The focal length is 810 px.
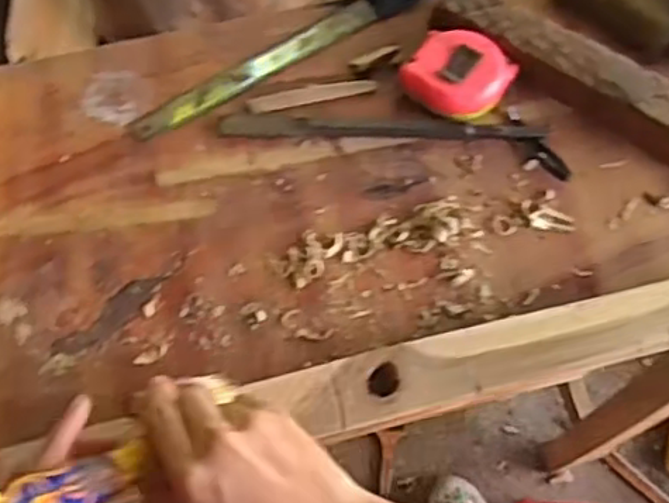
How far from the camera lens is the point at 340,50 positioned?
0.625 m

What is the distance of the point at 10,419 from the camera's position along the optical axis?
50.9 cm

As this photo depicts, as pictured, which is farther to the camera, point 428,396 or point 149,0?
point 149,0

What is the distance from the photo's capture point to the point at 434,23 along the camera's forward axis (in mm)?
617

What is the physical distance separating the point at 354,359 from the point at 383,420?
1.63 inches

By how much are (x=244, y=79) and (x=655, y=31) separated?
0.308 meters

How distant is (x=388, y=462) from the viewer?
1366 millimetres

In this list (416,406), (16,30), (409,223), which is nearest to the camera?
(416,406)

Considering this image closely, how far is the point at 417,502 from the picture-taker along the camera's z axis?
53.30 inches

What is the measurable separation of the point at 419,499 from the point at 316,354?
35.65 inches

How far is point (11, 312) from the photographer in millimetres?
543

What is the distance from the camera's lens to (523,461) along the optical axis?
1380mm

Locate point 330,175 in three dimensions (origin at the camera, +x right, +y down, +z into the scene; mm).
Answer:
(-3, -54, 578)

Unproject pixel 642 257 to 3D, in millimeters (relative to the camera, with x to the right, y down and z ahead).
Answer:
(216, 4, 562)

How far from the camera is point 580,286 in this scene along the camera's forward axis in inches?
21.65

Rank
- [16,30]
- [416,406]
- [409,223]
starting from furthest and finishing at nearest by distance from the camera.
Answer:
[16,30] > [409,223] > [416,406]

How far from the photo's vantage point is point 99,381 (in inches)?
20.65

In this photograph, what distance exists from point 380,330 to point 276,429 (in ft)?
0.500

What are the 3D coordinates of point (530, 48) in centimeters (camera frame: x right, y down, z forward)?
(14.4, -14.9, 59.4)

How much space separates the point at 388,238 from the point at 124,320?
0.183m

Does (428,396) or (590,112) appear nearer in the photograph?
(428,396)

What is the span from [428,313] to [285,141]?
0.164 m

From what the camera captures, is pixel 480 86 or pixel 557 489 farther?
pixel 557 489
